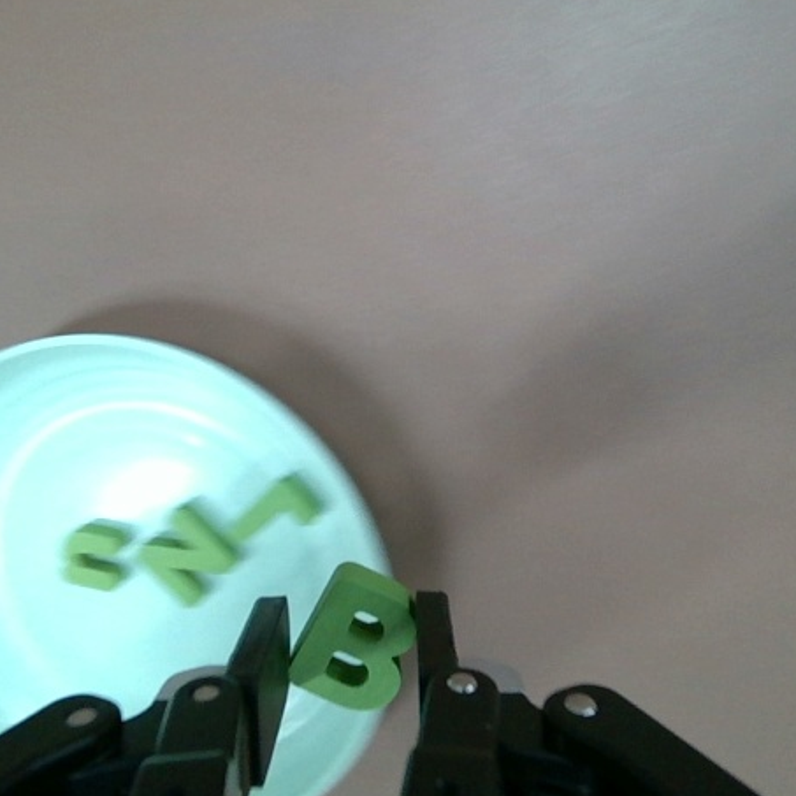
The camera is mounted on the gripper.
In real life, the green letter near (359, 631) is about 3.3 cm long.
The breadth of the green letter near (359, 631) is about 2.2 cm.
